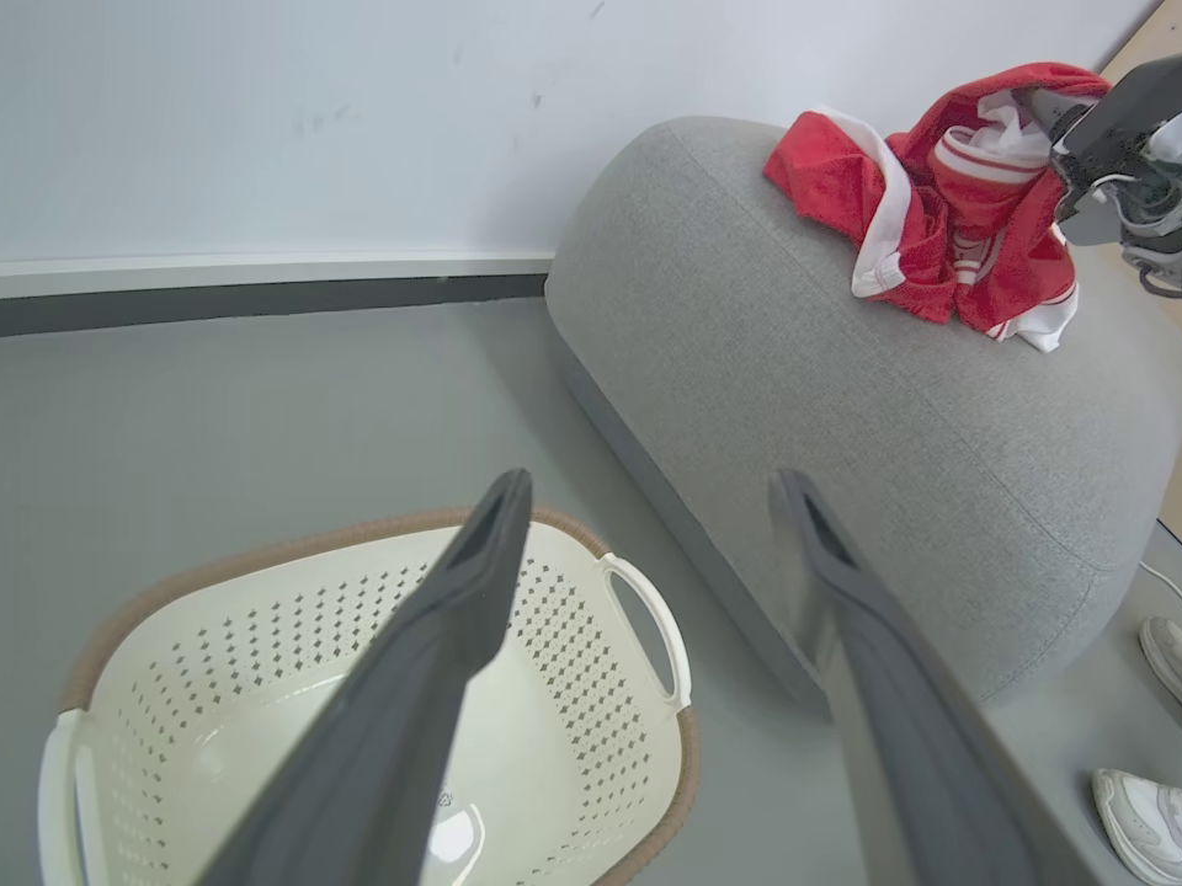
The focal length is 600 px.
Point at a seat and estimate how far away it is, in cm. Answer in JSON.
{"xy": [779, 369], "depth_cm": 44.7}
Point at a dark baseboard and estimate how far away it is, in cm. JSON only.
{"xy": [164, 308], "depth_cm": 50.4}
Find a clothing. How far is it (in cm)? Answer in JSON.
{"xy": [940, 211], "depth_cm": 42.5}
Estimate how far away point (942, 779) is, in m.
0.064
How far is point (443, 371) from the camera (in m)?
0.638
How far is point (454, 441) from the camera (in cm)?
59.6
